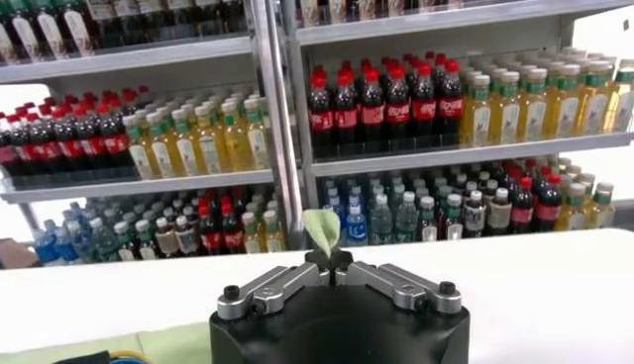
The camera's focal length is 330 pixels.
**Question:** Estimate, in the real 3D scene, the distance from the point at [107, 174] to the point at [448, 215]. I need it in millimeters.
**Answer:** 1044 millimeters

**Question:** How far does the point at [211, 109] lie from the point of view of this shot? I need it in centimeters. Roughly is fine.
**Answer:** 94 centimeters

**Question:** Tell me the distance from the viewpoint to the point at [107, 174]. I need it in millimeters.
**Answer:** 1002 millimeters

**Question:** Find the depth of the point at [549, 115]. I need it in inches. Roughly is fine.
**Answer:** 35 inches

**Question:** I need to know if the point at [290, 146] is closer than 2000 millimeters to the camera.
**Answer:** yes

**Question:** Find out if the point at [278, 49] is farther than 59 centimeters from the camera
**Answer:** yes

